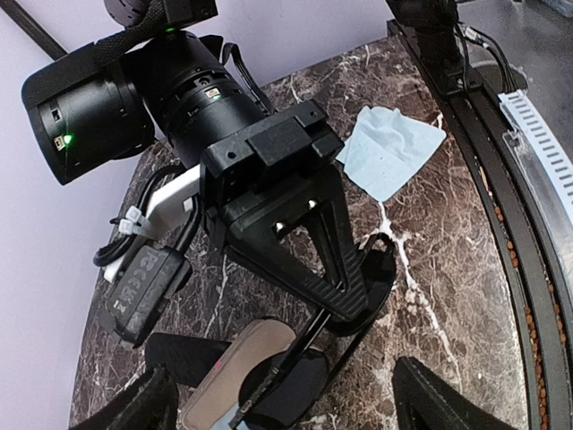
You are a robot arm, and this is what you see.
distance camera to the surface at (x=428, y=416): 7 centimetres
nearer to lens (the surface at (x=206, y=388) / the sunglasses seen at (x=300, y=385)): the sunglasses seen at (x=300, y=385)
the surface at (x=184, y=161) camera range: 17 centimetres
